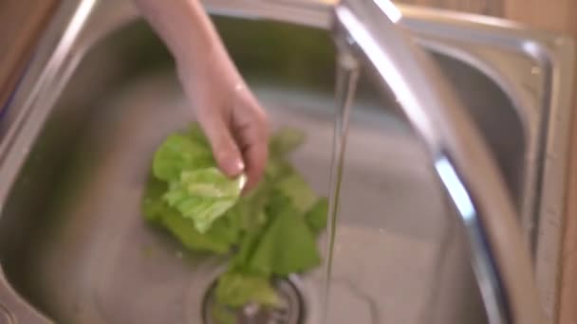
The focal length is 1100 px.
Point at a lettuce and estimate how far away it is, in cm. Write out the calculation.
Position in the image: (237, 217)
Edges: (156, 153), (307, 270)
Size in the image = √((307 − 156)² + (270 − 153)²) = 191 px
Physical size ≈ 19.5 cm
Distance = focal length × physical size / size in the image = 1100 × 19.5 / 191 = 112.3 cm
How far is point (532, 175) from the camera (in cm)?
100.1
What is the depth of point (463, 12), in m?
1.139
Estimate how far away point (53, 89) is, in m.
1.068
